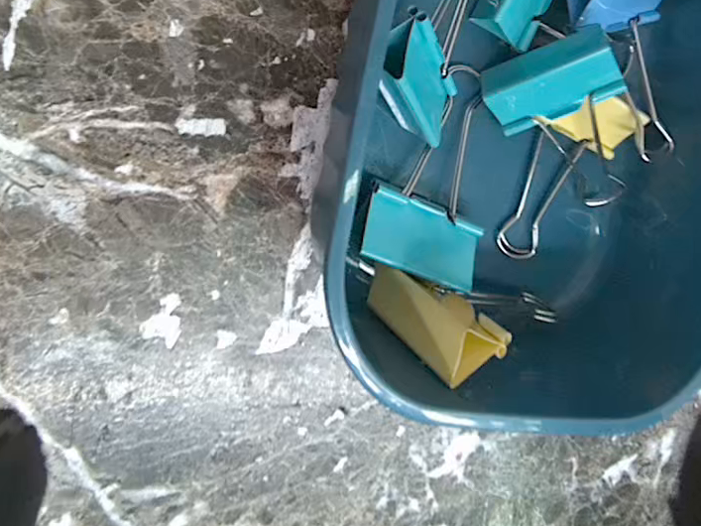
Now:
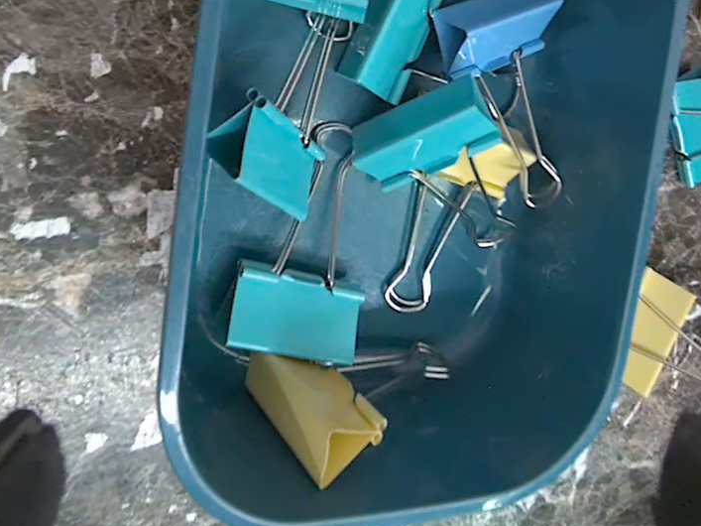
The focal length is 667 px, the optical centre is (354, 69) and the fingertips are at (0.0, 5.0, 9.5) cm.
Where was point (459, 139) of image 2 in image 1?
[584, 85]
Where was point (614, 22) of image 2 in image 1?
out of view
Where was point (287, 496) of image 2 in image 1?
[423, 386]
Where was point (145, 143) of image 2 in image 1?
[297, 61]
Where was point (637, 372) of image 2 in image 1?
out of view
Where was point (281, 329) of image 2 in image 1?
[408, 249]
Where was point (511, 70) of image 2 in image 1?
[627, 36]
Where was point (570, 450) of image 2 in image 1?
[673, 403]
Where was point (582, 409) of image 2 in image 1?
[690, 364]
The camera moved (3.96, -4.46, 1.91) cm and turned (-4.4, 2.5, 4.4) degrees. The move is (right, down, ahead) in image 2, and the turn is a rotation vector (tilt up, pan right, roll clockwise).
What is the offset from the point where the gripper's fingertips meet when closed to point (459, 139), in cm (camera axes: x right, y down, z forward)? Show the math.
Same point in image 1: (584, 85)
Lens distortion: small
With the camera's turn undone = (584, 85) rotated by (4.4, -2.5, -4.4) degrees = (551, 18)
Shift in y = 18 - 139 = -121 px
Pixels from centre = 18 - 69 = -51 px
Depth = (focal length · move down - pixels from centre · move ahead) / shift = (667 · (-4.46) - (-51) · 1.91) / (-121) = (-2974.82 - (-97.41)) / (-121) = -2877.41 / (-121) = 23.8 cm
Right of the camera = (x - centre x) · depth / focal length = (459 - 354) · 23.8 / 667 = 3.7 cm
Down from the camera = (y - centre y) · depth / focal length = (139 - 69) · 23.8 / 667 = 2.5 cm
Offset = (right, down, depth) - fingertips = (3.7, 2.5, 23.8) - (0.0, 5.0, 9.5) = (3.7, -2.5, 14.3) cm
If I closed now, would that point be between the fingertips? no
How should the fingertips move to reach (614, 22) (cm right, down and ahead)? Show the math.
Same point in image 1: out of view, so can't triangulate
Depth ≈ 24.9 cm
Right of the camera ≈ 9.7 cm
Down from the camera ≈ -1.6 cm
Offset = (right, down, depth) - fingertips = (9.7, -1.6, 24.9) - (0.0, 5.0, 9.5) = (9.7, -6.6, 15.4) cm
If I closed now, would that point be between the fingertips? no
